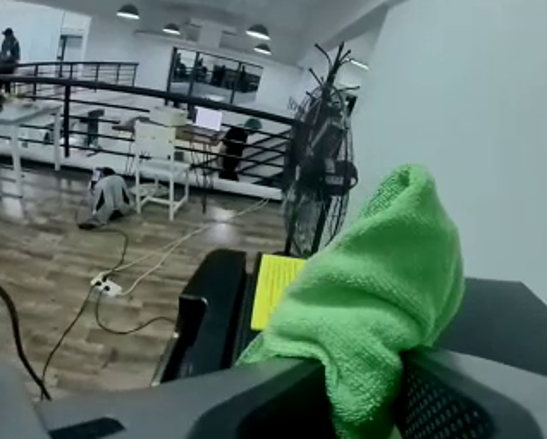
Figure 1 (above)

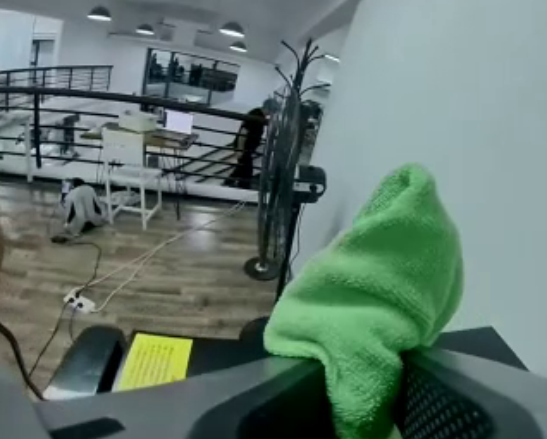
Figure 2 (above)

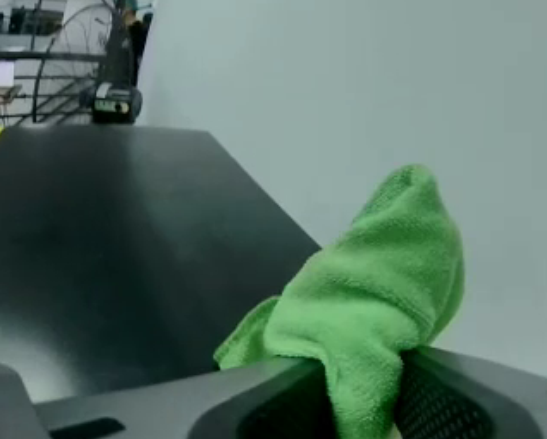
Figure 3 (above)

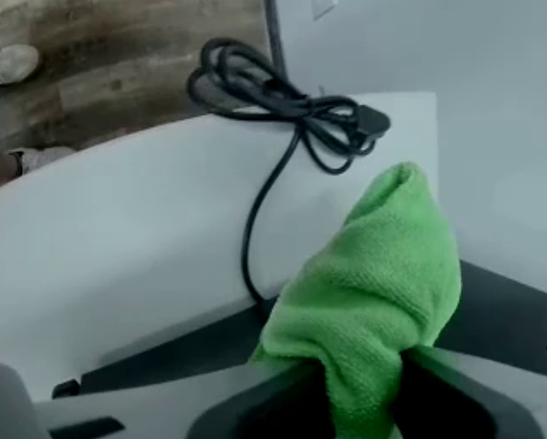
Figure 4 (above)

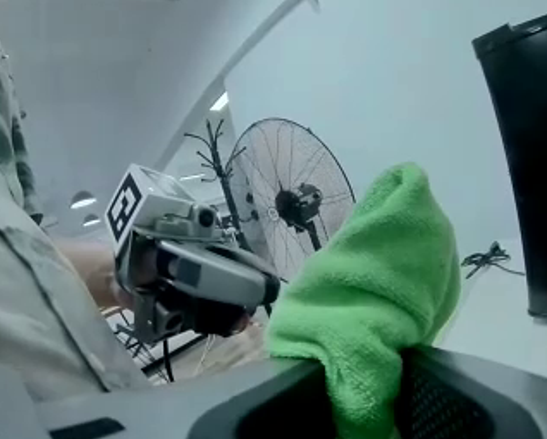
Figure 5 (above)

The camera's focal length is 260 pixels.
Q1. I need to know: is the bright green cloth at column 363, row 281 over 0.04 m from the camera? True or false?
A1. True

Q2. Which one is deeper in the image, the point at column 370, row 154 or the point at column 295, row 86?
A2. The point at column 295, row 86

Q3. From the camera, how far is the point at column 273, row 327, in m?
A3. 0.10 m

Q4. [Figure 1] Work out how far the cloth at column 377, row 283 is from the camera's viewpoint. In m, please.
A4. 0.09 m

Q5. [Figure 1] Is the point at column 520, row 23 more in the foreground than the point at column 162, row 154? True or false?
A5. True

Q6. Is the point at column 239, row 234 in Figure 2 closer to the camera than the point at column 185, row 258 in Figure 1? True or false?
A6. False

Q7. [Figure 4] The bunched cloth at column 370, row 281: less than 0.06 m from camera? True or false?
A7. False

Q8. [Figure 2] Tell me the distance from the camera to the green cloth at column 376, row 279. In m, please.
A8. 0.09 m

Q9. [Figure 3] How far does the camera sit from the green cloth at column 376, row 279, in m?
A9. 0.09 m

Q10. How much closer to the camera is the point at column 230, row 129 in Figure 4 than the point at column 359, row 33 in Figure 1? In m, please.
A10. 2.03 m

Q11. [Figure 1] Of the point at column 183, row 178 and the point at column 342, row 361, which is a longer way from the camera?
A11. The point at column 183, row 178

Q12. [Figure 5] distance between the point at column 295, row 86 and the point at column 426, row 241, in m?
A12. 1.50 m

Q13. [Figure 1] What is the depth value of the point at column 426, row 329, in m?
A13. 0.08 m

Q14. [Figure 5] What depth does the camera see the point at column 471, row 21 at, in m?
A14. 0.59 m

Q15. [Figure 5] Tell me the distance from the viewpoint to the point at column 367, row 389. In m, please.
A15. 0.08 m

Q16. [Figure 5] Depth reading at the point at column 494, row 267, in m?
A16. 0.49 m

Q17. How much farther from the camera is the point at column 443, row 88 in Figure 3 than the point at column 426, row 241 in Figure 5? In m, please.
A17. 0.24 m

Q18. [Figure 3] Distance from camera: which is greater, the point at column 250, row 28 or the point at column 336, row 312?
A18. The point at column 250, row 28

